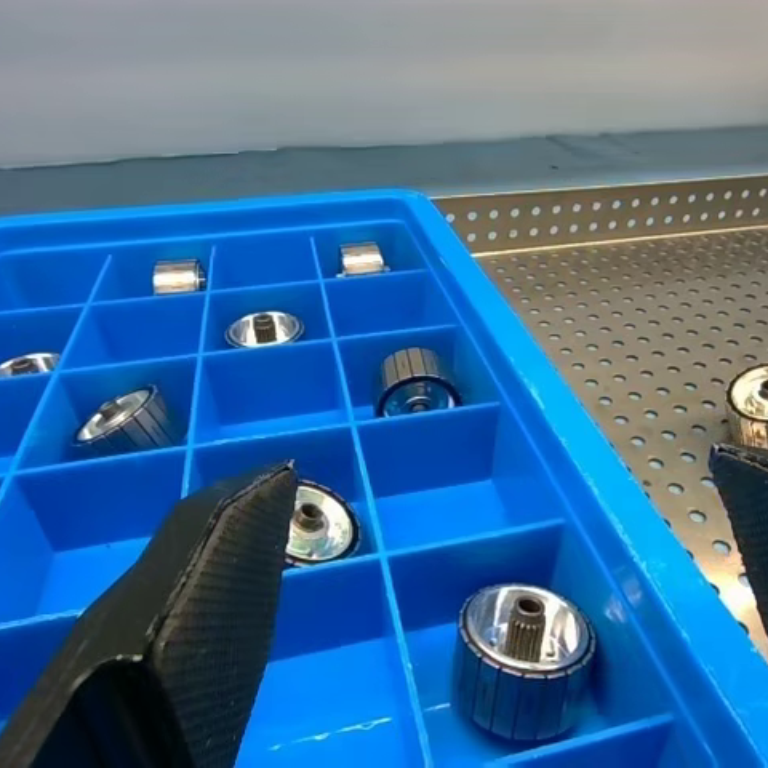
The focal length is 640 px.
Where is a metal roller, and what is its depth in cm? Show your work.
Pixel: (527, 644)
Edge pixels: (455, 656), (590, 669)
Apparent size = sqrt((590 - 455)^2 + (669 - 656)^2) = 136 px
Actual size: about 3.5 cm
Depth = focal length * actual size / apparent size = 640 * 3.5 / 136 = 16.5 cm
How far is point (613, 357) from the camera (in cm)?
33.1
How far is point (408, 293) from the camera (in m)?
0.324
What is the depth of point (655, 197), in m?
0.474
